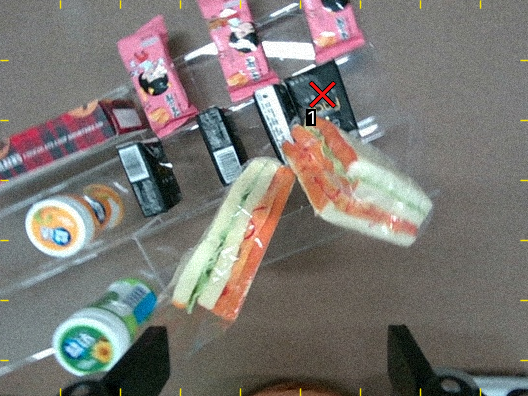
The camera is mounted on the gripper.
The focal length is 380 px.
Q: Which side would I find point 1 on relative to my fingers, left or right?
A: Right
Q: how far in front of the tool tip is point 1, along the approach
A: 223 mm
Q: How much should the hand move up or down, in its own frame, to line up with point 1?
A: Up 128 mm
